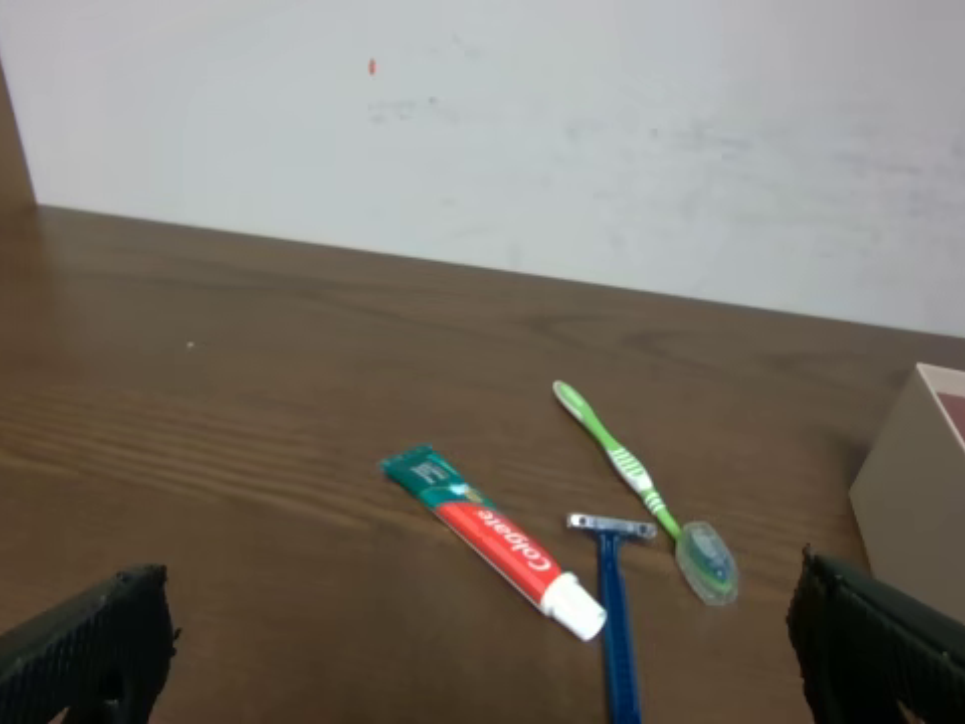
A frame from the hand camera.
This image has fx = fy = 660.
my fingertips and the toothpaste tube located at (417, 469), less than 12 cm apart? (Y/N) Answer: N.
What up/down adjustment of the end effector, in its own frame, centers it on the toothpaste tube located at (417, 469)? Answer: Down 13.5 cm.
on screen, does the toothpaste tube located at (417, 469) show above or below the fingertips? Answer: Above.
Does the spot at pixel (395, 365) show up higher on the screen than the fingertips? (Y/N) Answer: Y.
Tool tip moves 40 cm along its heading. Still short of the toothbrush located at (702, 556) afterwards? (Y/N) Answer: N.
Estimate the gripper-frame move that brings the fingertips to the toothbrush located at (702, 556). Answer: Right 11.0 cm, then down 14.5 cm, then forward 16.6 cm.
